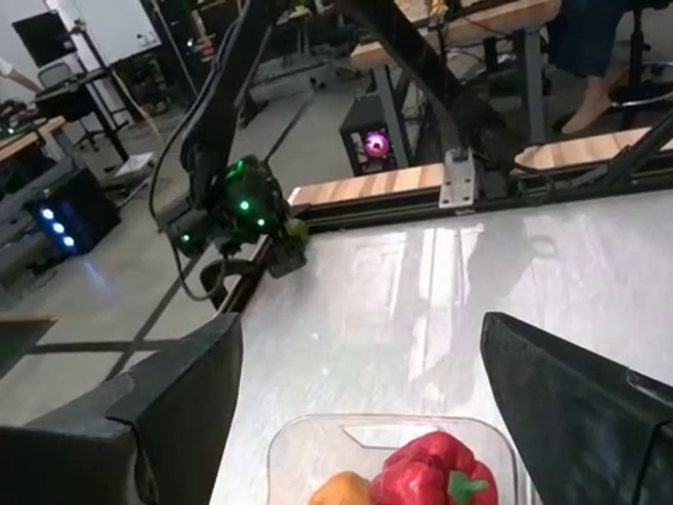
[request] Tell me the distance from the viewpoint to the point at (274, 358).
[reply] Its depth is about 567 mm.
[request] How much distance separates the camera from the point at (443, 129)?
[reply] Depth: 617 mm.
[request] Calculate the distance from the point at (262, 272) to the point at (454, 247).
[reply] approx 303 mm
[request] Identify whichever of the point at (55, 55) and the point at (454, 247) lies farther from the camera.
[reply] The point at (55, 55) is further away.
[request] Camera distance of the point at (157, 279)?
[reply] Roughly 2678 mm from the viewpoint.
[request] Guess how far the point at (590, 239) is from the lens.
[reply] It's 563 mm away.
[request] how far between the point at (157, 279) and the point at (590, 239)
[reply] I get 2534 mm.
[request] Please report the distance between the lens and the point at (262, 272).
[reply] Close to 734 mm.
